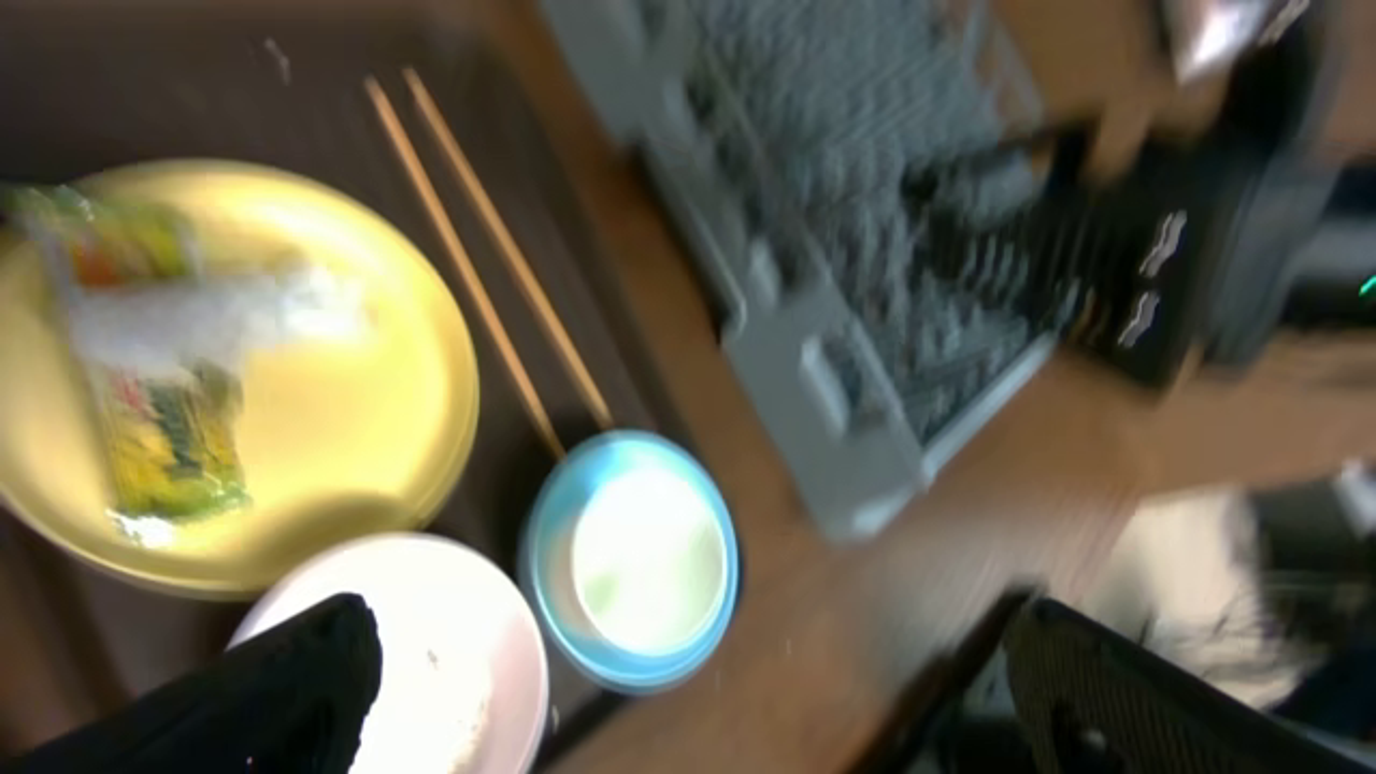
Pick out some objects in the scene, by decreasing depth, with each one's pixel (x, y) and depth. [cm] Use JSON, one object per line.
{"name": "gray dish rack", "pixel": [863, 422], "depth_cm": 43.9}
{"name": "wooden chopstick", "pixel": [517, 261], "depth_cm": 40.9}
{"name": "wooden chopstick", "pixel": [428, 196], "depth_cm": 38.8}
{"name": "blue bowl", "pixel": [605, 456], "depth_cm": 35.5}
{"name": "yellow plate", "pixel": [370, 433], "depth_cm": 32.9}
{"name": "white bowl", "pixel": [465, 682], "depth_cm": 30.9}
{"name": "dark placemat", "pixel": [89, 93], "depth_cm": 30.6}
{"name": "plastic snack packet", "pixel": [173, 456], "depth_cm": 27.6}
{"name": "plastic snack packet", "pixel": [84, 244], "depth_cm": 26.8}

